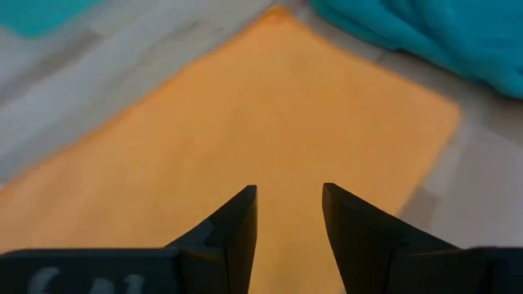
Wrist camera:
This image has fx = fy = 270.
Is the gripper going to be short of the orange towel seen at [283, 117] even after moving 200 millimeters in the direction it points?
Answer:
No.
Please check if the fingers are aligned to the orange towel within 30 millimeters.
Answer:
Yes.
